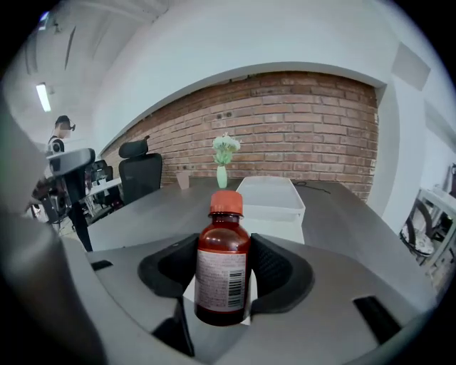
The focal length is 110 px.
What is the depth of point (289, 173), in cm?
64.5
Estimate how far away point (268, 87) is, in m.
0.513
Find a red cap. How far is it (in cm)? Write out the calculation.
Pixel: (225, 200)
Edges: (211, 201), (242, 203)
Apparent size = sqrt((242 - 211)^2 + (203 - 201)^2) = 31 px
True size ≈ 2.7 cm
Distance = focal length * true size / apparent size = 110 * 2.7 / 31 = 9.6 cm
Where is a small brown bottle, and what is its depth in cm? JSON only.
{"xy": [224, 244], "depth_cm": 7.2}
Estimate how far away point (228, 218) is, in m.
0.087
